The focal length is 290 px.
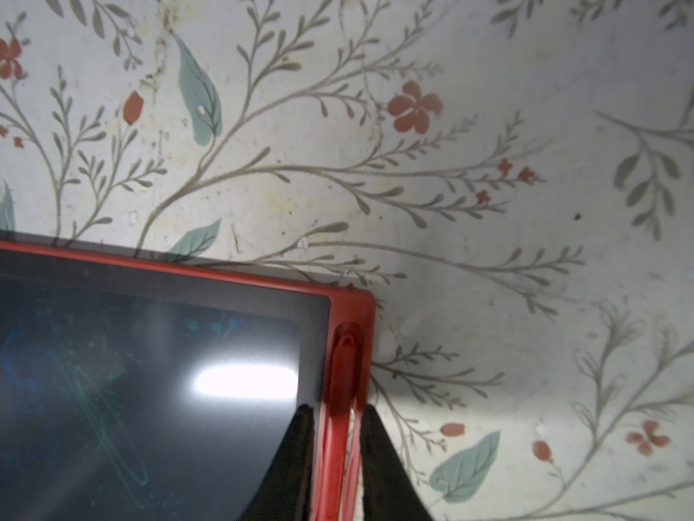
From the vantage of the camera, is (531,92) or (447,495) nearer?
(531,92)

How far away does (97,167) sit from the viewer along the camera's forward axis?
0.100 metres

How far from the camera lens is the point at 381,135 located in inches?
3.54

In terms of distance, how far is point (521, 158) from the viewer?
3.47 inches

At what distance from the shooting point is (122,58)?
9.2 cm

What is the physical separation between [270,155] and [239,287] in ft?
0.141

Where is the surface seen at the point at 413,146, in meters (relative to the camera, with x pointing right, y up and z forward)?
(0.020, 0.033, 0.090)

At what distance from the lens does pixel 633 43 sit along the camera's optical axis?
8.0cm

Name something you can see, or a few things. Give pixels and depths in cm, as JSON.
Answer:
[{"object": "writing tablet", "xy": [116, 361], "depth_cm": 11.2}, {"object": "desk", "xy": [476, 89], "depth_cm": 8.5}]

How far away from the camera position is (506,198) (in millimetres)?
91

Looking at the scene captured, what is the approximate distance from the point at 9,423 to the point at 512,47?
23.2 cm

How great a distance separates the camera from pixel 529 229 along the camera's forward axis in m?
0.092

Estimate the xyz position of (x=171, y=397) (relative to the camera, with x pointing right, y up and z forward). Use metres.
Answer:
(-0.070, -0.051, 0.114)

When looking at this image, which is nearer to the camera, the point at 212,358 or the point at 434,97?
the point at 434,97

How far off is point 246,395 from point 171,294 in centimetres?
4.5

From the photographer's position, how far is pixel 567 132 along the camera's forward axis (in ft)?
0.282

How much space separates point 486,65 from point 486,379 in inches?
3.64

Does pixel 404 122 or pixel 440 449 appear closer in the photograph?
pixel 404 122
